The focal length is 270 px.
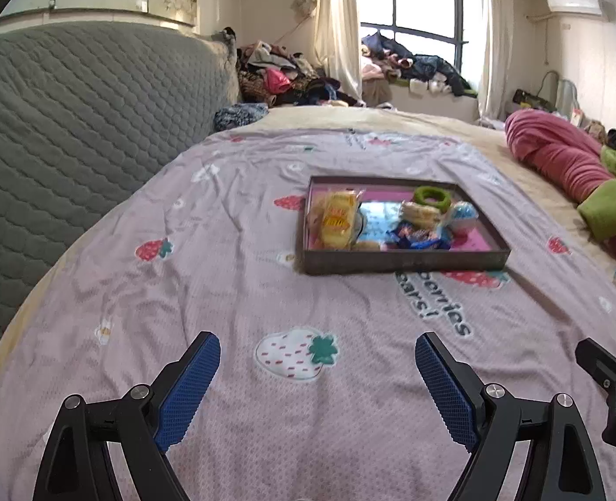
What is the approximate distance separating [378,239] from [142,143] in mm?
731

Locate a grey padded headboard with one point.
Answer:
(61, 136)

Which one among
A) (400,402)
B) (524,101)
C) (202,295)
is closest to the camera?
(400,402)

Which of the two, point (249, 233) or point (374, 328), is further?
point (249, 233)

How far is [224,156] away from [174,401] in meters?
0.717

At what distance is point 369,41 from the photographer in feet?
7.410

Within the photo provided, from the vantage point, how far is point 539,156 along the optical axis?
2.200 feet

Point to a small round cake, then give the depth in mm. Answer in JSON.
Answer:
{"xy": [420, 213], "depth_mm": 359}

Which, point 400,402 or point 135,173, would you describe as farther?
point 135,173

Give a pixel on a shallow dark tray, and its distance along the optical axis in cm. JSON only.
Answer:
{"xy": [403, 263], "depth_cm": 33.1}

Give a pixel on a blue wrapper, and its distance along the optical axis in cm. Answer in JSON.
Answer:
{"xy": [418, 237], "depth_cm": 34.6}

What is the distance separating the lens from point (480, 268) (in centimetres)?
33.0

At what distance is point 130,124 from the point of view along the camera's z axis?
1.966 ft

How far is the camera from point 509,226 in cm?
40.9

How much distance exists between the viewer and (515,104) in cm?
209.3

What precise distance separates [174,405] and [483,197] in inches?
24.68

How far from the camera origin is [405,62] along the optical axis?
7.440ft

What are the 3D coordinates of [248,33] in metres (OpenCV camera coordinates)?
(-0.612, -2.121, 1.968)

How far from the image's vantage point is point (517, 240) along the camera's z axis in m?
0.375

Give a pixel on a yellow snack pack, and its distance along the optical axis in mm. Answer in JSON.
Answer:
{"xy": [336, 221], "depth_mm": 350}

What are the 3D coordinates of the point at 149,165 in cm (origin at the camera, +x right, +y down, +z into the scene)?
(-48.7, -26.1, 69.6)

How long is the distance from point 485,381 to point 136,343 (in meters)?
0.355
